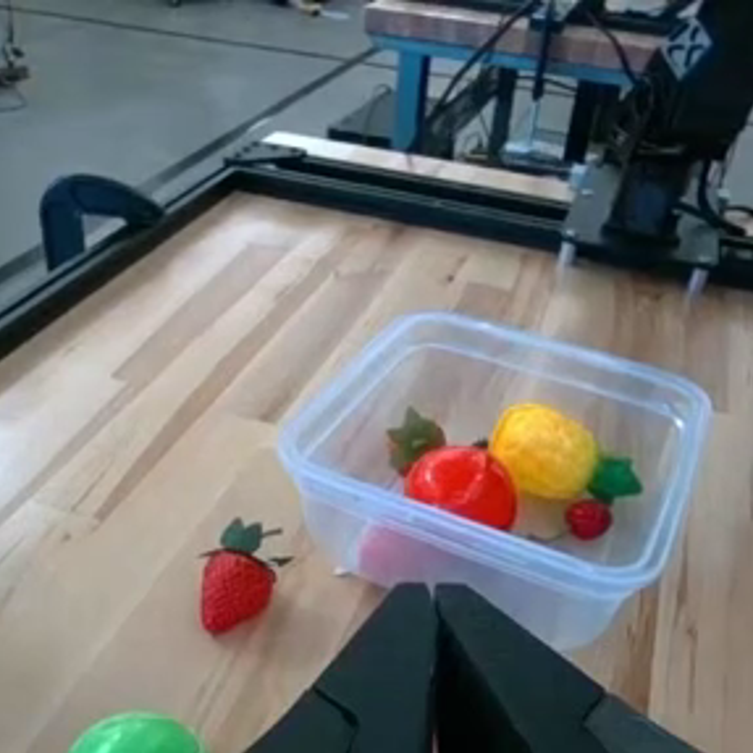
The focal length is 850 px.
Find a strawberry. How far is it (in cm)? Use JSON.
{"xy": [237, 589], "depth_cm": 36.5}
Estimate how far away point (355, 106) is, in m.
3.968
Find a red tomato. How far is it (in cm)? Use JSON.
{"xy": [457, 481], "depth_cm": 39.1}
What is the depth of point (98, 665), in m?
0.352
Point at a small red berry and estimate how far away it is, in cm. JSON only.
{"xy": [586, 512], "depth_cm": 42.4}
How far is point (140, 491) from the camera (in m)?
0.440
